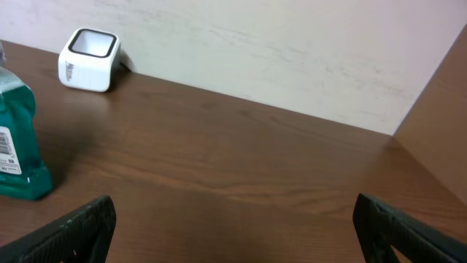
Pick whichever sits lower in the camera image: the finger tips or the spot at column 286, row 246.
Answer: The spot at column 286, row 246.
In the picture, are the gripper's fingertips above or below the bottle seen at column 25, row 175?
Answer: Below.
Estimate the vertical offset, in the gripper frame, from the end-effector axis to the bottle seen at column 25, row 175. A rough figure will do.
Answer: Down by 61 mm.
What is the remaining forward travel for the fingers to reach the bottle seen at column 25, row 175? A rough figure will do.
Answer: 112 mm.
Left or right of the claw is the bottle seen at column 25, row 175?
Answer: Left.
